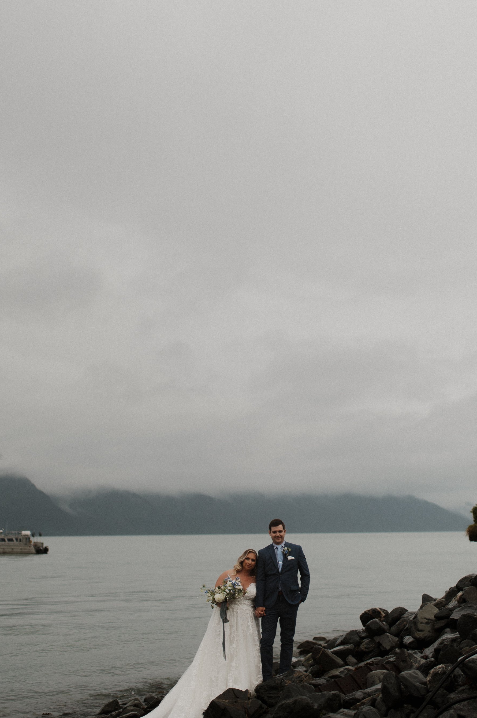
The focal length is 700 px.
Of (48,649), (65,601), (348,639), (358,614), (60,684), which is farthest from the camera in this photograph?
(65,601)

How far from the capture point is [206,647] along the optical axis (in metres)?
13.2

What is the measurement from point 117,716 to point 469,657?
12611 millimetres

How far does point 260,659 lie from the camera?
44.0 ft

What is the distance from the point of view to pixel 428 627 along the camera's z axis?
16.4 m

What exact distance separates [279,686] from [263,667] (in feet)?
2.13

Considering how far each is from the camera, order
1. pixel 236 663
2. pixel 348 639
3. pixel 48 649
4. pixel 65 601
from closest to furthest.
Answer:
pixel 236 663 < pixel 348 639 < pixel 48 649 < pixel 65 601

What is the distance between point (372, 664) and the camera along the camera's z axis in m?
14.6

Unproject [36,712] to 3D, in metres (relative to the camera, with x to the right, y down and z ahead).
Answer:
(-6.27, 10.96, 21.96)

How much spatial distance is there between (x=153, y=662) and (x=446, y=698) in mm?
22940

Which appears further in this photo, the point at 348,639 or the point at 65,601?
the point at 65,601

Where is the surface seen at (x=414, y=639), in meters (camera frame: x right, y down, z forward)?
(4.20, 6.71, 16.91)

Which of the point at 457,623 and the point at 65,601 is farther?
the point at 65,601

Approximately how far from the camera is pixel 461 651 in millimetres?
11138

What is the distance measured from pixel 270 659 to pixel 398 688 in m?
3.52

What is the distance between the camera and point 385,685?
10.3 metres

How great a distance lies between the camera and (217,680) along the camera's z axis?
13.0 metres

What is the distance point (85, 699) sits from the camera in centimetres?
2347

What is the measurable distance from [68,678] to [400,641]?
595 inches

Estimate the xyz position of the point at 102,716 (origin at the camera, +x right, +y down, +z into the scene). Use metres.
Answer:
(-3.67, 9.65, 19.14)

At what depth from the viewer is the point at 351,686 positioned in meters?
12.6

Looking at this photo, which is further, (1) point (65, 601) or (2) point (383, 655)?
(1) point (65, 601)

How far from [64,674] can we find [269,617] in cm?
1849
